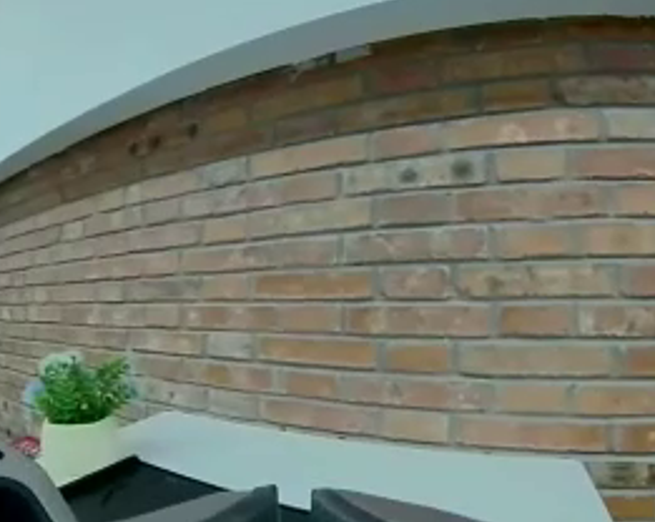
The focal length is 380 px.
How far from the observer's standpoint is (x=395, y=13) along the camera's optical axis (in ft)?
1.77

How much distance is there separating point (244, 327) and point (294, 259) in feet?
0.56

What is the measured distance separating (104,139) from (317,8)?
28.13 inches

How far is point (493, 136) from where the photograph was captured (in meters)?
0.58

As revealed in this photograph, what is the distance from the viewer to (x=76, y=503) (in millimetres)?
266

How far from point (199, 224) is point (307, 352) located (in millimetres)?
359

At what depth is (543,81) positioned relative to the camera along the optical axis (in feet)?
1.82

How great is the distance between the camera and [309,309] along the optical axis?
67.1cm

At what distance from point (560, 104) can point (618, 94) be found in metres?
0.10

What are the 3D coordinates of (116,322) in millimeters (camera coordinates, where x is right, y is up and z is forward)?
(-536, -151, 868)

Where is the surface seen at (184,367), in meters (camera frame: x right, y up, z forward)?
(-0.314, -0.234, 0.775)

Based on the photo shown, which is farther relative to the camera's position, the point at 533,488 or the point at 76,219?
the point at 76,219

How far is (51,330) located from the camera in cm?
99.9

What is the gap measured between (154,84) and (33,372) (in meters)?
1.06

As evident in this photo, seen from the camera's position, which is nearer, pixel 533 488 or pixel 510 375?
pixel 533 488

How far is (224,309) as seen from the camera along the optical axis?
2.424 ft

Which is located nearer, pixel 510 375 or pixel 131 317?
pixel 510 375

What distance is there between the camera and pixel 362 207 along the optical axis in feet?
2.13

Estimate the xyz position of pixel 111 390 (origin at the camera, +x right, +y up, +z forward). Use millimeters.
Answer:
(-345, -205, 527)

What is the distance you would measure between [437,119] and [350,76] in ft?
0.60

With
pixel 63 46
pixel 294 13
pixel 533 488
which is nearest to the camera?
pixel 533 488

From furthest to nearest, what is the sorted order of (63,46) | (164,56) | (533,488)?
(63,46) > (164,56) > (533,488)

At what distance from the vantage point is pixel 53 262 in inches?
39.39
